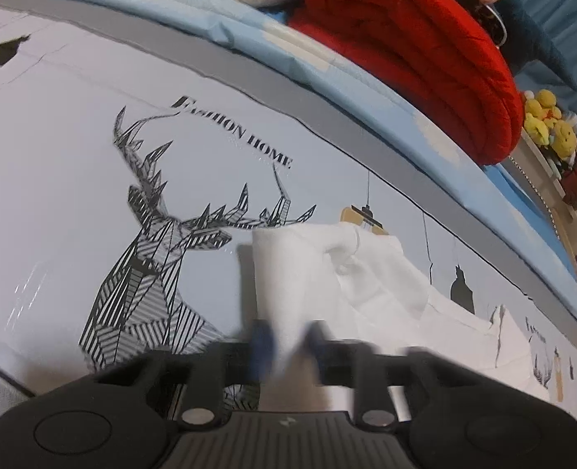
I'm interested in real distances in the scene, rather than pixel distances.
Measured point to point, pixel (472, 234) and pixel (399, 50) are 0.34 metres apart.
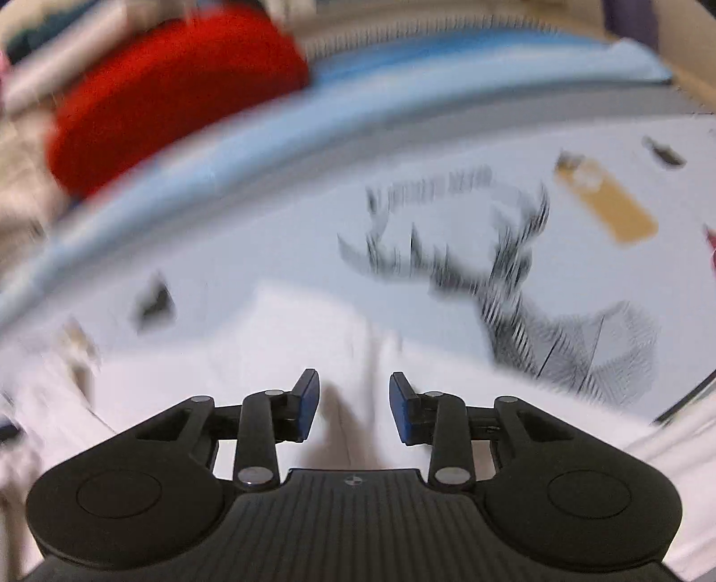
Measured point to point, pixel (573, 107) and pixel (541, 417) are 0.51 metres apart.
